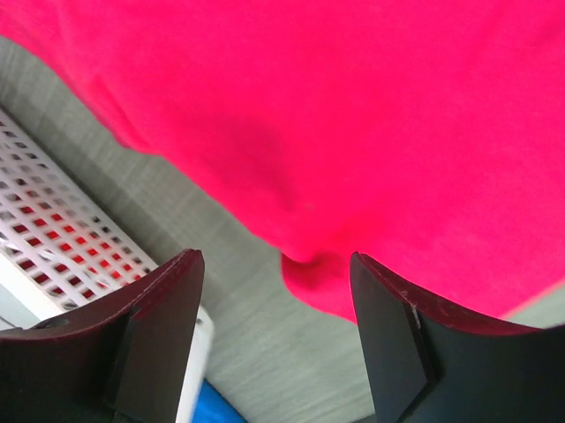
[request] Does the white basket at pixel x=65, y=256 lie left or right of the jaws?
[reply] With respect to the fingers, the white basket is located on the left.
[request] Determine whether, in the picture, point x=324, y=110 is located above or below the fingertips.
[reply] Point x=324, y=110 appears above the fingertips in the picture.
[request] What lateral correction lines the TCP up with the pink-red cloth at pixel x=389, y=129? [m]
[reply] Lining my fingers up with the pink-red cloth takes a sideways move of 0.062 meters to the right.
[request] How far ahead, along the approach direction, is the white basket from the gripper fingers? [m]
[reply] Counting only the direction the gripper points, the white basket is ahead of the jaw tips by 0.029 meters.
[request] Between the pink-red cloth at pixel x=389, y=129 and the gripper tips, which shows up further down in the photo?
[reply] The gripper tips are further down in the photo.
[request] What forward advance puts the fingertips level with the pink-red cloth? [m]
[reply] The approach-axis offset between the TCP and the pink-red cloth is 0.074 meters.
